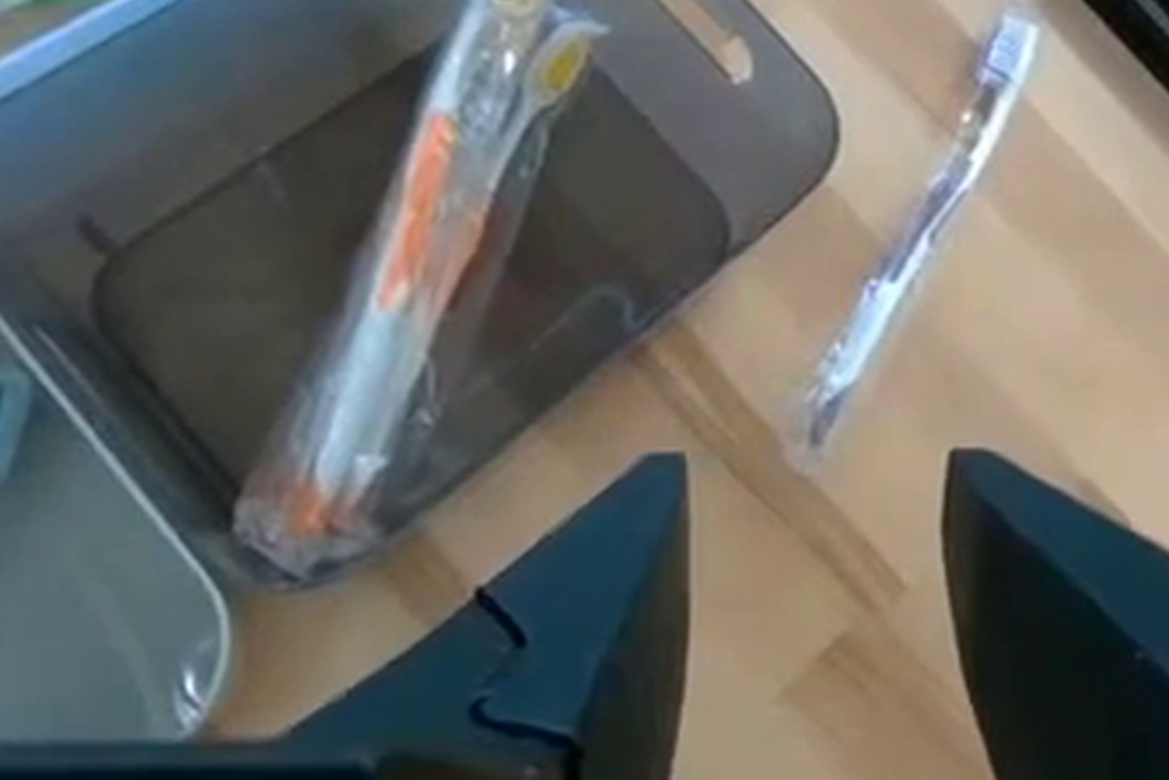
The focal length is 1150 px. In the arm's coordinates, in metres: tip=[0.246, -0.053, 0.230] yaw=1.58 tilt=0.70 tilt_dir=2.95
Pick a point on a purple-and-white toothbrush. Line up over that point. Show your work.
Purple-and-white toothbrush: at (915, 239)
Going straight down, the gripper lands at: (630, 637)
Error right in the image ≈ 0.094 m
Error up in the image ≈ 0.133 m
Image right, in the arm's axes = (cos(yaw), sin(yaw)) = (cos(1.58), sin(1.58)) = (-0.009, 1.000)
Image up, in the arm's axes = (-sin(yaw), cos(yaw)) = (-1.000, -0.009)
Move = error right * image right + error up * image up = 0.094 * (-0.009, 1.000) + 0.133 * (-1.000, -0.009) = (-0.134, 0.093) m
New position = tip + move = (0.246, -0.053) + (-0.134, 0.093) = (0.112, 0.040) m
Length of the move = sqrt((-0.134)^2 + 0.093^2) = 0.163 m
Lined up to begin with (within 0.02 m)? 0.163 >= 0.02, so no
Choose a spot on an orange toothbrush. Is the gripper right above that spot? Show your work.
Orange toothbrush: at (407, 253)
Going straight down, the gripper lands at: (630, 637)
Error right in the image ≈ -0.067 m
Error up in the image ≈ 0.096 m
Image right, in the arm's axes = (cos(yaw), sin(yaw)) = (cos(1.58), sin(1.58)) = (-0.009, 1.000)
Image up, in the arm's axes = (-sin(yaw), cos(yaw)) = (-1.000, -0.009)
Move = error right * image right + error up * image up = -0.067 * (-0.009, 1.000) + 0.096 * (-1.000, -0.009) = (-0.095, -0.068) m
New position = tip + move = (0.246, -0.053) + (-0.095, -0.068) = (0.151, -0.121) m
Length of the move = sqrt((-0.095)^2 + (-0.068)^2) = 0.117 m
Lined up (within 0.02 m)? 0.117 >= 0.02, so no
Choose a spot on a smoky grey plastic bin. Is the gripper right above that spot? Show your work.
Smoky grey plastic bin: at (666, 82)
Going straight down, the gripper lands at: (630, 637)
Error right in the image ≈ 0.004 m
Error up in the image ≈ 0.167 m
Image right, in the arm's axes = (cos(yaw), sin(yaw)) = (cos(1.58), sin(1.58)) = (-0.009, 1.000)
Image up, in the arm's axes = (-sin(yaw), cos(yaw)) = (-1.000, -0.009)
Move = error right * image right + error up * image up = 0.004 * (-0.009, 1.000) + 0.167 * (-1.000, -0.009) = (-0.167, 0.002) m
New position = tip + move = (0.246, -0.053) + (-0.167, 0.002) = (0.079, -0.051) m
Length of the move = sqrt((-0.167)^2 + 0.002^2) = 0.167 m
Lined up (within 0.02 m)? 0.167 >= 0.02, so no
